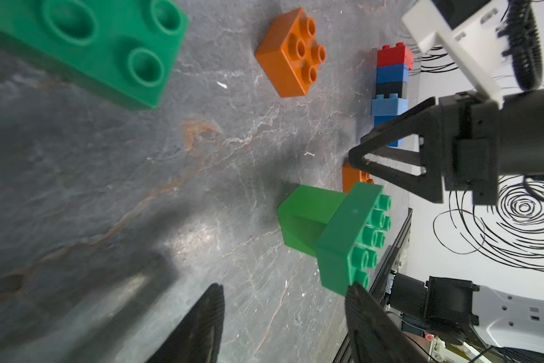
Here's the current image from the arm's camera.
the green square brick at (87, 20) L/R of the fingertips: left
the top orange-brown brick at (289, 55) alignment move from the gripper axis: right 0.3 centimetres, up 8.3 centimetres
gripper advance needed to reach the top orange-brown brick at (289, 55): 6.7 centimetres
